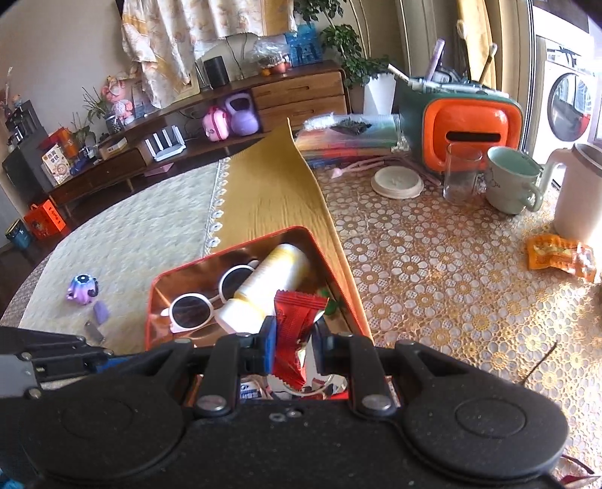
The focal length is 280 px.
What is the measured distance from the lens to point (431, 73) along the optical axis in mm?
345

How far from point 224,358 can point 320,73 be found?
1.601 metres

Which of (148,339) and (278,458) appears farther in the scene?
(148,339)

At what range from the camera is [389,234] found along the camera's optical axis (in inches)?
13.73

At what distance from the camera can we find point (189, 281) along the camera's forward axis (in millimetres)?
298

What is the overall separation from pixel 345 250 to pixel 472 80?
376 mm

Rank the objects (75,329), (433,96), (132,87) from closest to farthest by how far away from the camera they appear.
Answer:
(433,96), (75,329), (132,87)

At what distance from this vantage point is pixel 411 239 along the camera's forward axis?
33.6cm

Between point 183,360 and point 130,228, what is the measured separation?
1.758ft

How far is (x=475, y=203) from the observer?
35.4cm

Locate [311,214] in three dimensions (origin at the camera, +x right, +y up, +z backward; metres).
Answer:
(0.023, 0.061, -0.403)

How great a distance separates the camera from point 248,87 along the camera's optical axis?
1.382m

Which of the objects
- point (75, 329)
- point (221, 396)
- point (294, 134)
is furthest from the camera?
point (294, 134)

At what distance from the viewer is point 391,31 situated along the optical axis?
117.7 cm

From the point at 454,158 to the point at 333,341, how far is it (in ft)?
1.117

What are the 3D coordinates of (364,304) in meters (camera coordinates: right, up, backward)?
(0.072, -0.051, -0.289)

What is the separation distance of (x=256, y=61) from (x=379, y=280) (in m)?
1.624

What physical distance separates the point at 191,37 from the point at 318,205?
1.628 m

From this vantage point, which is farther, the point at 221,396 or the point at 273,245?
the point at 273,245

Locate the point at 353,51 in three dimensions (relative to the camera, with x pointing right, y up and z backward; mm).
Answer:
(341, 1203, -1298)

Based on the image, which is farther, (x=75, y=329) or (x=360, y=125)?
(x=360, y=125)

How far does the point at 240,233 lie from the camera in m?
0.409

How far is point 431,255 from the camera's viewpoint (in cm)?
31.2
